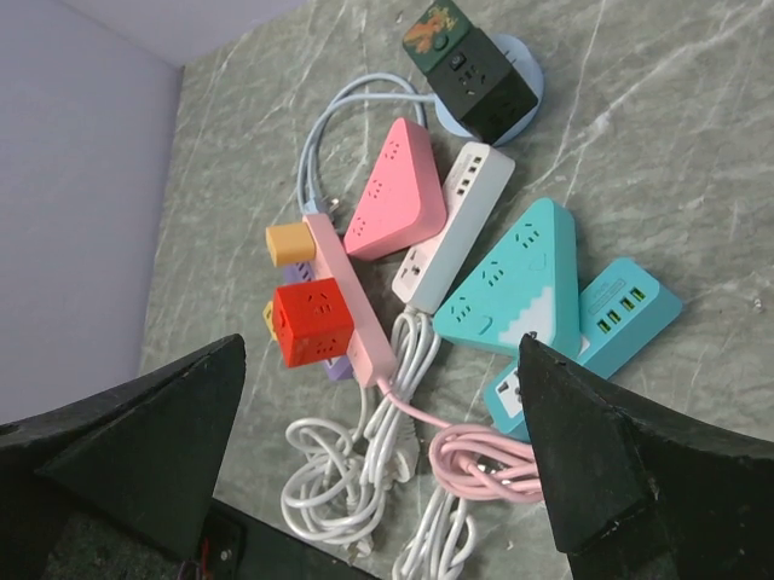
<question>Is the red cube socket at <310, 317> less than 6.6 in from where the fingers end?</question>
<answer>No.</answer>
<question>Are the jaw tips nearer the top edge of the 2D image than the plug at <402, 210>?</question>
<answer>No.</answer>
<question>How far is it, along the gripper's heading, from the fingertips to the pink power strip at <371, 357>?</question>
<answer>Approx. 5.7 in.</answer>
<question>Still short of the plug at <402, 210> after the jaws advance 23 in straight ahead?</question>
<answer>No.</answer>
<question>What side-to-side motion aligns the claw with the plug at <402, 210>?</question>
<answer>Right by 0.3 in.</answer>
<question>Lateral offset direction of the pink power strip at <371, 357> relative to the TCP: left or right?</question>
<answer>Left.</answer>
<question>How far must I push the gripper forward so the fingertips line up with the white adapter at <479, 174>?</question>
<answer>Approx. 10.1 in.</answer>
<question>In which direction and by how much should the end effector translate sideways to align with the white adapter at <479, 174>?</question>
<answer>Right by 2.9 in.</answer>
